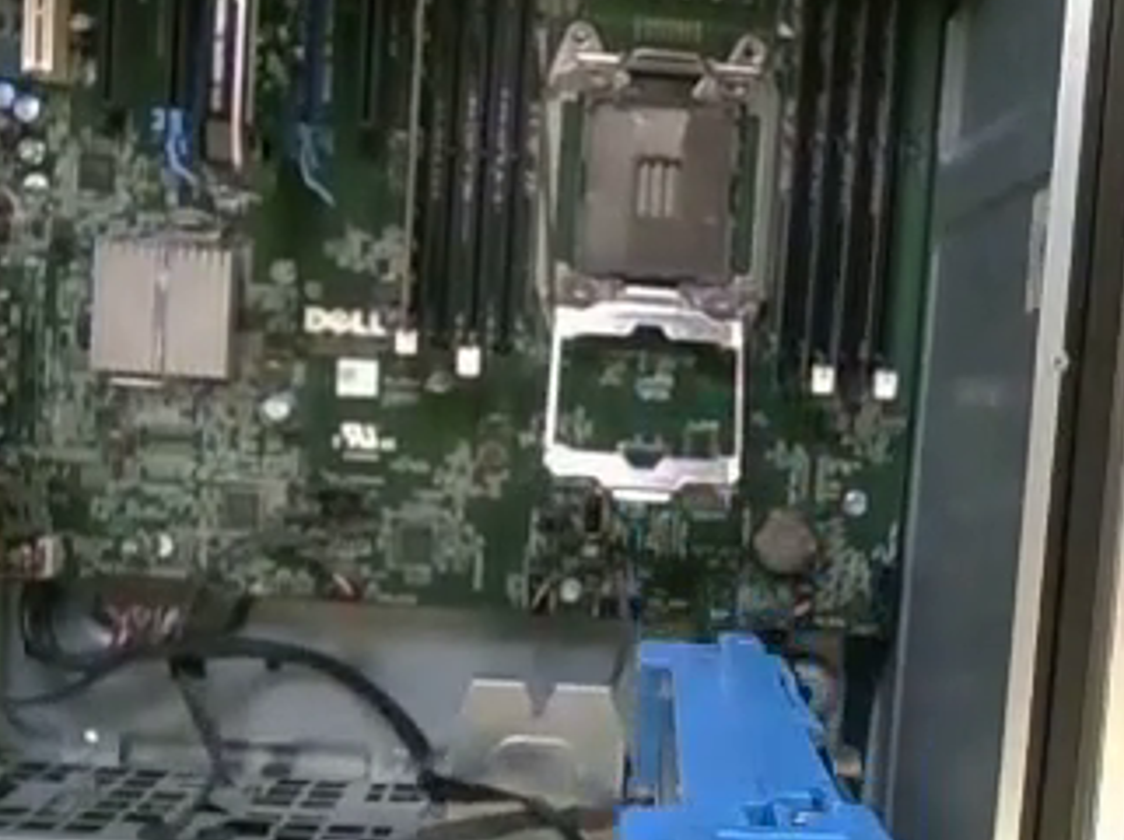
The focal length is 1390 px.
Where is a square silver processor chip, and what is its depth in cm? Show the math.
Location: (660, 155)
Opposite edges: (652, 277), (666, 99)
Size in the image = sqrt((666 - 652)^2 + (277 - 99)^2) = 179 px
Actual size ≈ 5.9 cm
Depth = focal length * actual size / size in the image = 1390 * 5.9 / 179 = 45.8 cm
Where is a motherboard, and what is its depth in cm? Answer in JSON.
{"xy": [456, 85], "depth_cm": 45.3}
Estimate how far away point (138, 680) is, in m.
0.48
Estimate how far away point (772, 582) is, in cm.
47.8
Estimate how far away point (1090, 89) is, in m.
0.32
